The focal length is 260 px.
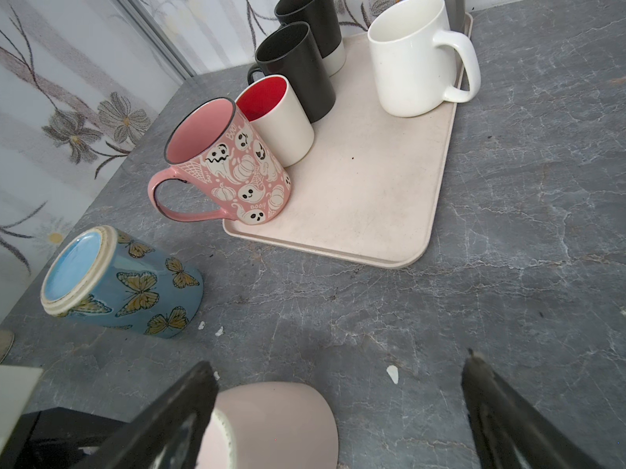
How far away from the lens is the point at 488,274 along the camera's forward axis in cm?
20.8

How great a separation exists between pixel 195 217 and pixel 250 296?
0.347 ft

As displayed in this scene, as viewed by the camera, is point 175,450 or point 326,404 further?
point 326,404

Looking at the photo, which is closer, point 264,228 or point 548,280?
point 548,280

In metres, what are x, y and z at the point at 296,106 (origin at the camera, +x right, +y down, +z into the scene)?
(-0.018, -0.152, 0.332)

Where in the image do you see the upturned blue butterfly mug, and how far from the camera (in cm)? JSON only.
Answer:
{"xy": [126, 284], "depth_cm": 26.8}

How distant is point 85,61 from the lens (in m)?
0.606

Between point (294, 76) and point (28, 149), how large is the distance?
0.567 m

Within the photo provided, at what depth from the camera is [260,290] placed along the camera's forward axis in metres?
0.305

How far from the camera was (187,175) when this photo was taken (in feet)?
0.893

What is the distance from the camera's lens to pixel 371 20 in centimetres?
47.5

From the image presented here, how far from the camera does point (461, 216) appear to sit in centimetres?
23.9

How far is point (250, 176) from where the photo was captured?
0.287 m

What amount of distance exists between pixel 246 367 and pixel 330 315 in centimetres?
9.6

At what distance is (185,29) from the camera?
659 millimetres

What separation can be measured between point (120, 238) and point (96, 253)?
0.022 m

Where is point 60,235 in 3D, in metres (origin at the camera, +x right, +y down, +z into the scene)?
(-0.528, 0.001, 0.613)
